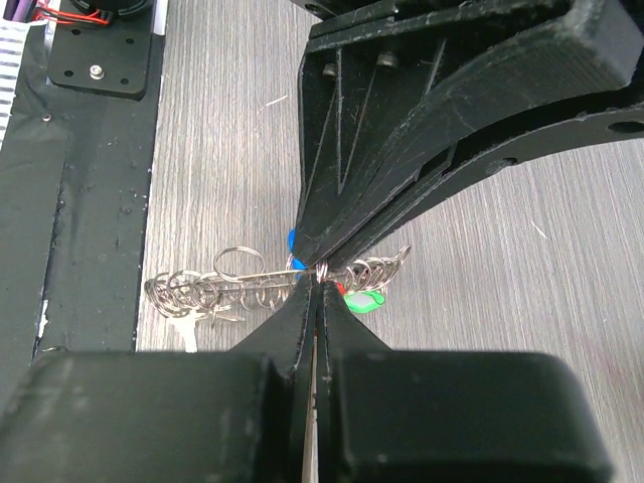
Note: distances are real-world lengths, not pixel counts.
From point (255, 211) to point (336, 265) it is 0.18 m.
A string stretched from point (98, 230) to point (429, 309) would measure 0.27 m.
Looking through the camera, point (387, 28) is about 0.10 m away.
The estimated distance from point (390, 311) to point (387, 28) is 0.26 m.
The z-distance from the camera to point (390, 311) is 0.33 m.
Of the two, point (429, 309) and point (336, 265), the farther is point (429, 309).
Point (98, 230) is at a depth of 0.29 m.
